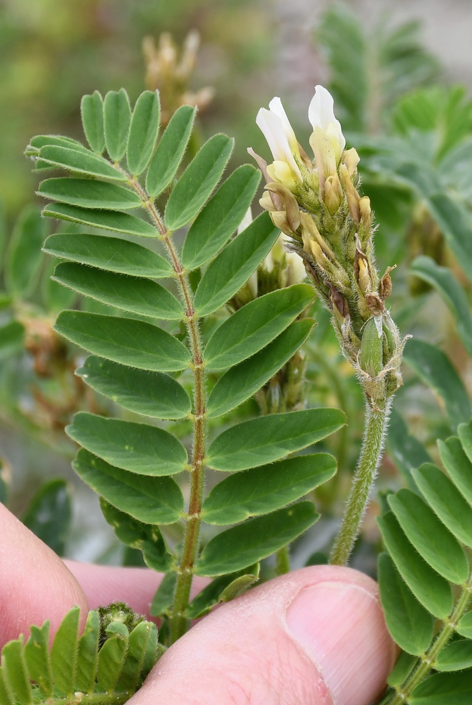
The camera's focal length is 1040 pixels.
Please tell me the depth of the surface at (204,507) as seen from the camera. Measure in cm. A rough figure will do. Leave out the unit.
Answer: 14
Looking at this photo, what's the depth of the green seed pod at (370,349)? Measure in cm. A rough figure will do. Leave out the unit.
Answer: 13
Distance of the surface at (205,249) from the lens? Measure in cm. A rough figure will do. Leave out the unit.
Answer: 15
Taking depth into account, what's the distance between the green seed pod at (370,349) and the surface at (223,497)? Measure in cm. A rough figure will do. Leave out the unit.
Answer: 3
